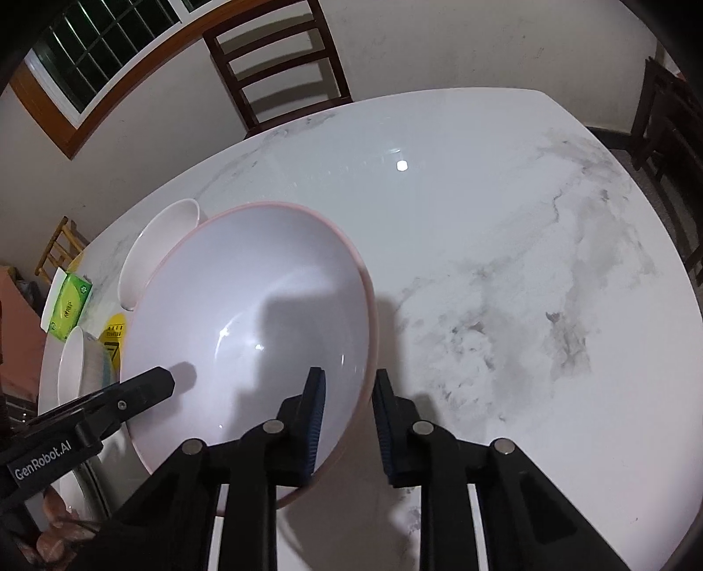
Is the surface at 216,150 nearer to the camera than the surface at 377,124, or the other way round?
Answer: surface at 377,124
How far off is the surface at 441,220 from the surface at 433,240? (in cm) Just the number.
Answer: 2.1
What's the 3D distance the surface at 384,324 to the surface at 151,245? (in cm) Just the number.
Answer: 24.0
Can you estimate how far the surface at 353,501 is from the surface at 216,150? (in cm) Just the number.
Answer: 113.5
How far does the camera sit from the surface at 433,240? (in cm) Just the number.
Answer: 18.9
